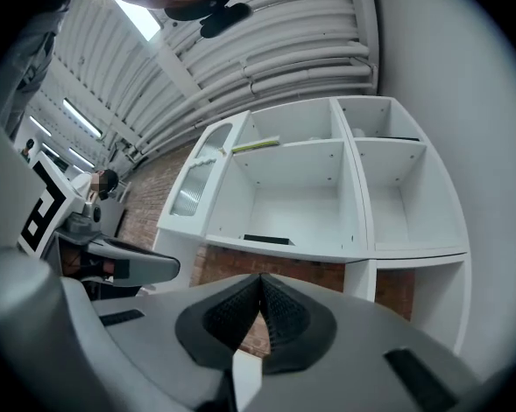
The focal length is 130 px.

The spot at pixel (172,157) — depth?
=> approx. 159.9 cm
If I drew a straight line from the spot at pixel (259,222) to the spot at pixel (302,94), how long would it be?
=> approx. 116.5 cm
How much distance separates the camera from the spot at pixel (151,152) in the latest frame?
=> approx. 178.1 cm
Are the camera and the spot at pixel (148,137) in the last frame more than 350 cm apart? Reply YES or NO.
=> NO
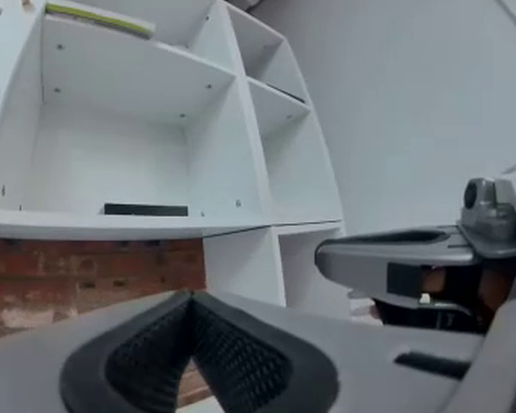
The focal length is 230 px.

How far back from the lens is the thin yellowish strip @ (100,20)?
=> approx. 23.2 cm
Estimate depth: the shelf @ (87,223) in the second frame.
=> approx. 20.6 cm
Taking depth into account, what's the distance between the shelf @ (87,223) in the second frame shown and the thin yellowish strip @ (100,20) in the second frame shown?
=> approx. 32.4 cm
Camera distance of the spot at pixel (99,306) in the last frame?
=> approx. 41.4 cm
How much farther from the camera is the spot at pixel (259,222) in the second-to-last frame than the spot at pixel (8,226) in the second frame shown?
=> 44.5 cm
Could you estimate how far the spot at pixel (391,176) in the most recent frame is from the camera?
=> approx. 82.2 cm
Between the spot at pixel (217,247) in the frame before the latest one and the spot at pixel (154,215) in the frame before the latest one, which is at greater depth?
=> the spot at pixel (154,215) in the frame before the latest one
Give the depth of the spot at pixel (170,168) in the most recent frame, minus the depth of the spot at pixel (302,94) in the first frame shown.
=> -37.4 cm
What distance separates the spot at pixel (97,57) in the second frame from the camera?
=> approx. 28.4 cm
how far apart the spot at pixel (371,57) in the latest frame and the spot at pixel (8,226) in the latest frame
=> approx. 119.0 cm
